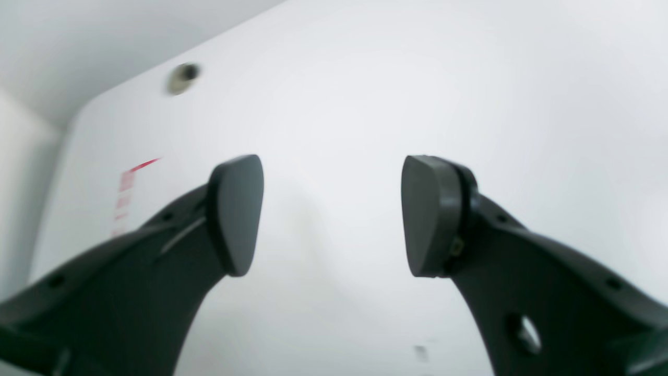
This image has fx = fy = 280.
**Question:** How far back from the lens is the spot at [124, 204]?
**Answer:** The range from the camera to the spot at [124, 204] is 36.2 cm.

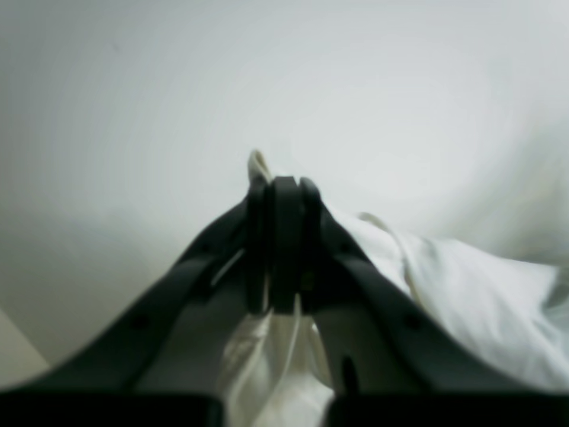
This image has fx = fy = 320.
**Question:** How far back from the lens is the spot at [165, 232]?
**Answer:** The range from the camera to the spot at [165, 232] is 59.7 cm.

